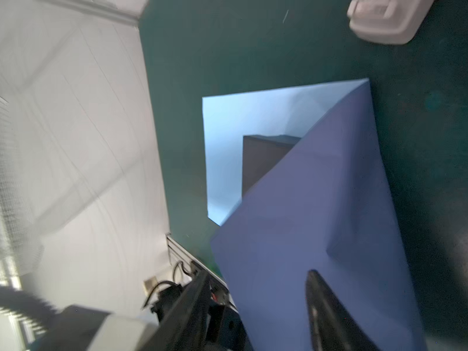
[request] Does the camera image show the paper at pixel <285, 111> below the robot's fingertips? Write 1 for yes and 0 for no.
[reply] 0
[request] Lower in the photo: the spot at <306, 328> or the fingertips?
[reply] the spot at <306, 328>
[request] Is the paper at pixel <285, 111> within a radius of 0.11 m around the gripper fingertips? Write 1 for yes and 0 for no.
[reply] 0
